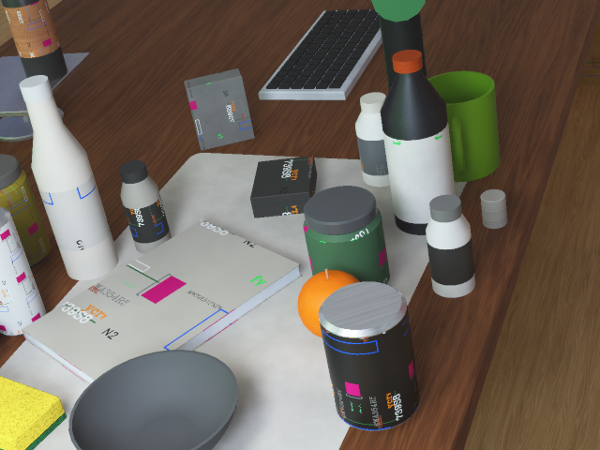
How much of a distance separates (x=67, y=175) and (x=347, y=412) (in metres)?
0.415

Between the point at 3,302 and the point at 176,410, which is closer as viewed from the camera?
the point at 176,410

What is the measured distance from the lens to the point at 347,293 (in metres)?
0.887

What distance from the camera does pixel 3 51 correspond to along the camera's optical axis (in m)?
1.864

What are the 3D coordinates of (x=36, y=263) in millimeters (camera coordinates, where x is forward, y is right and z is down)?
(1217, -305, 45)

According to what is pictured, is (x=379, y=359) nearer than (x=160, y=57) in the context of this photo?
Yes

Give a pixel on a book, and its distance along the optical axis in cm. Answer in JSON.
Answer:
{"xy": [162, 301], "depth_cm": 109.3}

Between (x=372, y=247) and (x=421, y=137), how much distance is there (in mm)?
133

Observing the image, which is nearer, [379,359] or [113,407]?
[379,359]

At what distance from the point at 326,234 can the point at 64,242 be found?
1.034 feet

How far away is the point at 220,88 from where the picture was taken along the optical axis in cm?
136.5

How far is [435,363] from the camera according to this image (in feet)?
3.160

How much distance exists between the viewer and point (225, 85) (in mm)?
1364

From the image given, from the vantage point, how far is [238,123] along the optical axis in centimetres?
139.4

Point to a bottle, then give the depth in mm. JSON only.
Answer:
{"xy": [142, 207], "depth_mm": 1172}

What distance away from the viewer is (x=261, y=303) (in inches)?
42.71

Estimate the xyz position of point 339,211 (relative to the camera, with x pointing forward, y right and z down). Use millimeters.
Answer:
(1025, 39, -13)

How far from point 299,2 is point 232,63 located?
24.9cm

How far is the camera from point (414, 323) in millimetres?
1017
